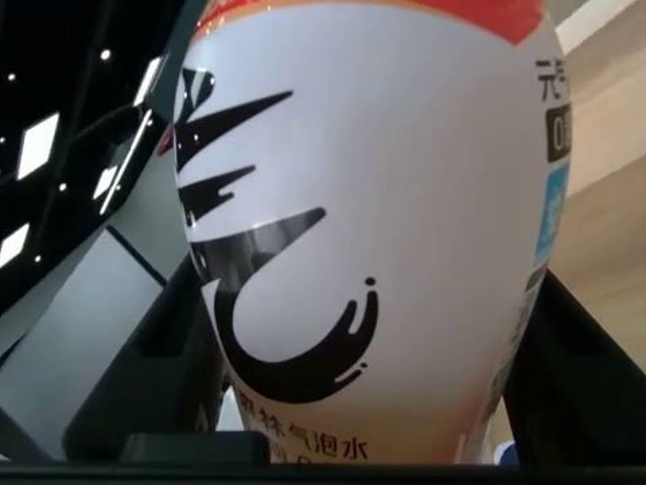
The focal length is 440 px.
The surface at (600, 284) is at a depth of 37 centimeters.
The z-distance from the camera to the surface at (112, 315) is 70 centimeters.
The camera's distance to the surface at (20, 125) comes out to 316 centimeters.
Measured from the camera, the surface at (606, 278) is 37 centimeters away.
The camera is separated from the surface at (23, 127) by 319 centimeters.
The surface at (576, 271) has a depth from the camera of 40 centimeters.
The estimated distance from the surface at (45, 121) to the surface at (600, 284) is 386 centimeters.
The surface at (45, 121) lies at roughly 330 centimeters from the camera.
